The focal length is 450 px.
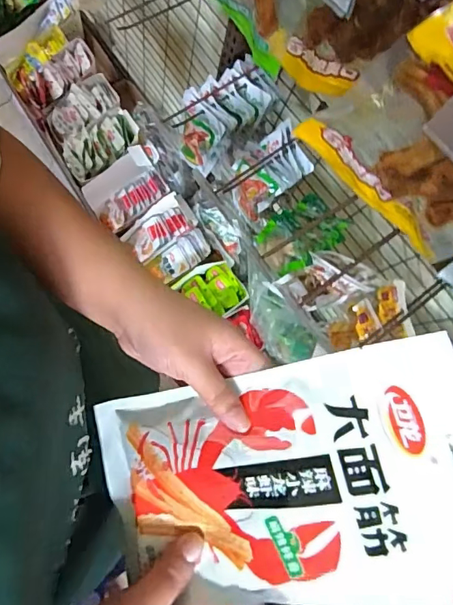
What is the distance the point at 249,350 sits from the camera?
0.323 m

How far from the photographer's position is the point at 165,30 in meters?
0.812

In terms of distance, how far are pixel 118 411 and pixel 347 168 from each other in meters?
0.299

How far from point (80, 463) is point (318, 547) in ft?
0.468

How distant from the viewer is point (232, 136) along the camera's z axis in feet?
2.284

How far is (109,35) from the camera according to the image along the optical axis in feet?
3.759

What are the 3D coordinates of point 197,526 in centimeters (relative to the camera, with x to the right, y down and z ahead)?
(-2.3, 13.4, 32.4)

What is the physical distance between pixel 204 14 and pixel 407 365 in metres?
0.674

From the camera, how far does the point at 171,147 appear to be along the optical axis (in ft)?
3.591

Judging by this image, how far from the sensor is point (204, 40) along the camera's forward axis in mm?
765

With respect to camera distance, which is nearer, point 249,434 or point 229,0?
point 249,434

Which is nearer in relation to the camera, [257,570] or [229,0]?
[257,570]

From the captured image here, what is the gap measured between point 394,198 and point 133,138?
2.686 feet

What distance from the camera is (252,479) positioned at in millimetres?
308

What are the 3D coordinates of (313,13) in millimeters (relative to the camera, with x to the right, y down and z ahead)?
(84, -277, 399)

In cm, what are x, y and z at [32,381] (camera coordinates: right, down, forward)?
(-10.4, 3.9, 24.1)

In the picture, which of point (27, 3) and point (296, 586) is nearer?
point (296, 586)

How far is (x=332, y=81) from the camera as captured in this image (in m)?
0.454

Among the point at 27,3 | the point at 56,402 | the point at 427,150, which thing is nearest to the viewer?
the point at 56,402

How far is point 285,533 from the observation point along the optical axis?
301 mm

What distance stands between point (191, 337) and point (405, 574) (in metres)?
0.163

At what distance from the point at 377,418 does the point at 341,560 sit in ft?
0.249

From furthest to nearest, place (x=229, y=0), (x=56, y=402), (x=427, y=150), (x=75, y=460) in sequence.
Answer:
1. (x=229, y=0)
2. (x=427, y=150)
3. (x=75, y=460)
4. (x=56, y=402)
